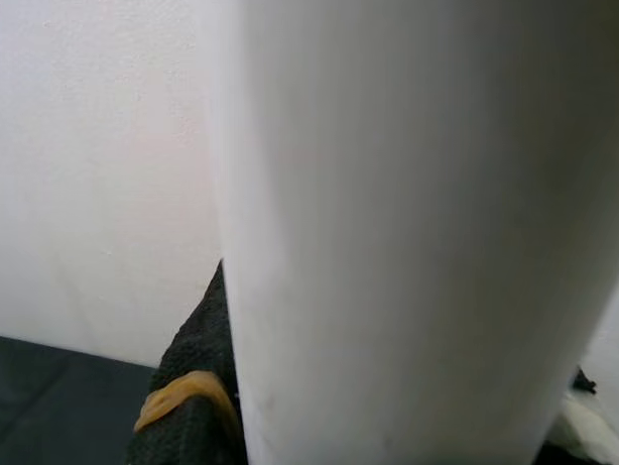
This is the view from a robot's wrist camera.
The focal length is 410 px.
Looking through the camera, the upright leg near column 409, row 231 is about 5.3 centimeters away.
The distance between the lens and the spot at column 558, row 114 is 5.3 centimeters.
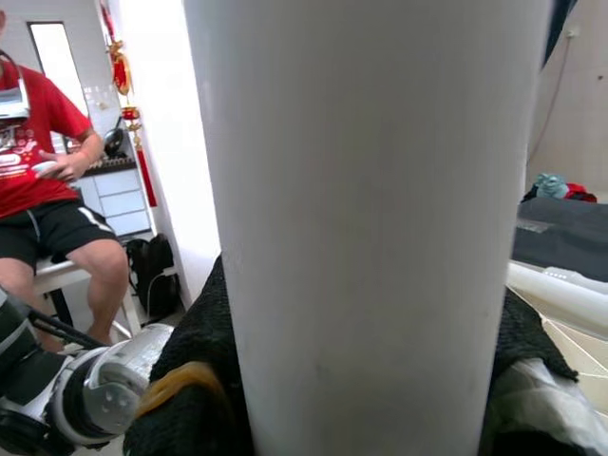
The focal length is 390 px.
Looking through the camera, the spot at column 38, row 231 is about 123.9 centimeters away.
The distance between the lens and the spot at column 91, row 257 is 115.9 centimeters.
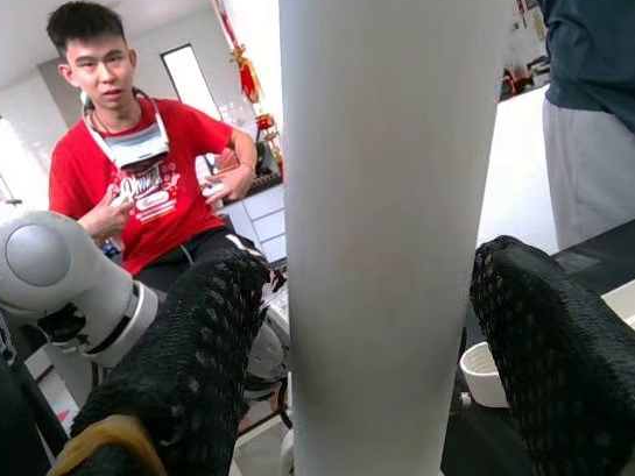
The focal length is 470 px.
Looking through the camera, the leg near column 390, row 264 is about 7.3 centimeters away.
The distance between the lens and the red shirt near column 141, row 172 is 114.3 centimeters.
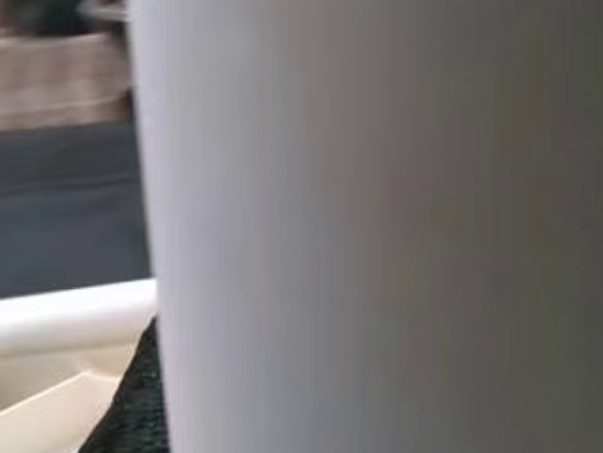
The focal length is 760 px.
Looking through the camera, the spot at column 305, row 78 is about 4.4 centimeters away.
The distance between the lens and the leg near column 493, row 265 is 4.4 centimeters.
